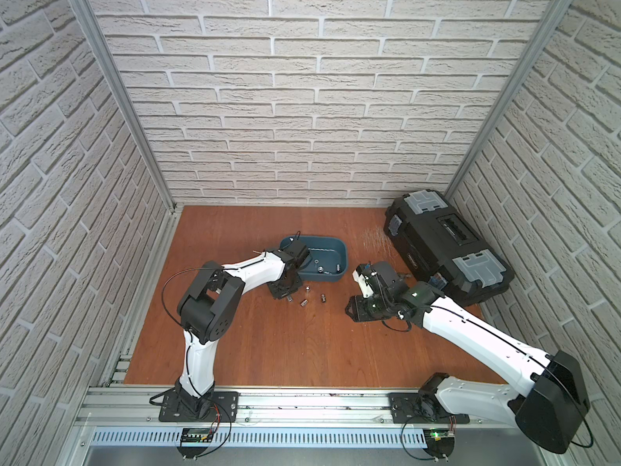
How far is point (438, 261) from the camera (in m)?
0.862
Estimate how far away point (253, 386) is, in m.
0.792
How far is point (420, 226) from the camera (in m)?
0.946
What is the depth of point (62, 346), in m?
0.684
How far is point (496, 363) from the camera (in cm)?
45.8
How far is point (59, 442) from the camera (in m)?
0.687
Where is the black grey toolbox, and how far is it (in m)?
(425, 227), 0.945 m
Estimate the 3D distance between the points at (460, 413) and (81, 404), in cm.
93.8
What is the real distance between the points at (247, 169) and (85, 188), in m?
0.544
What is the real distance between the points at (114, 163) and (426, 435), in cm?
116.0
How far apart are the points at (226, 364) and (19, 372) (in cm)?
45.5
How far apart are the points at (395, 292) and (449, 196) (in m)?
0.769
